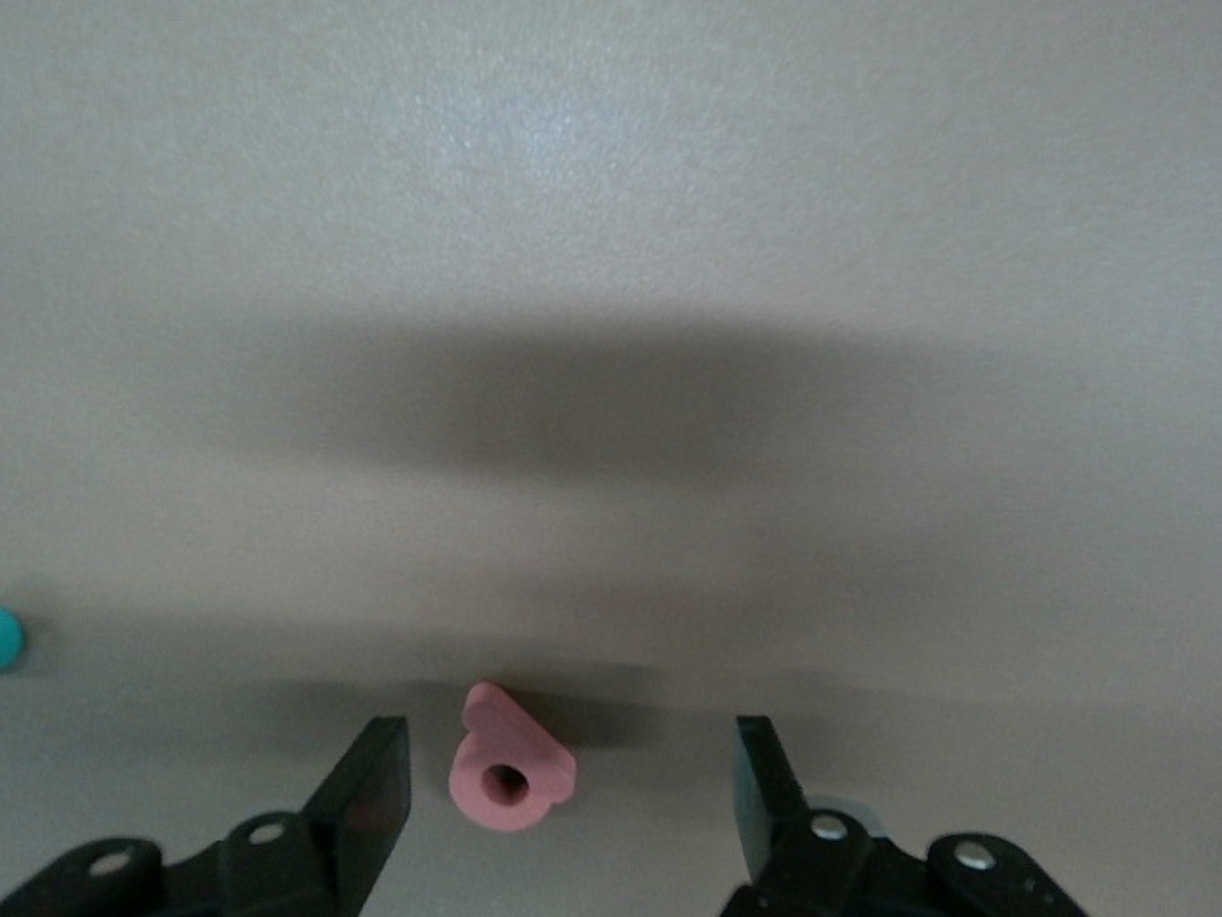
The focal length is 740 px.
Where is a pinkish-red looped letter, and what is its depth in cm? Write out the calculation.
Position in the image: (508, 759)
Edges: (458, 809), (539, 722)
Size in pixels = √((539 − 458)² + (809 − 722)²) = 119 px
Real size ≈ 2.8 cm
Depth = focal length × real size ÷ size in pixels = 740 × 2.8 ÷ 119 = 17.4 cm
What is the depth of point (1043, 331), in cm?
15.1
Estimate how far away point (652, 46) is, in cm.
13.5
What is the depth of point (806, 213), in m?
0.144
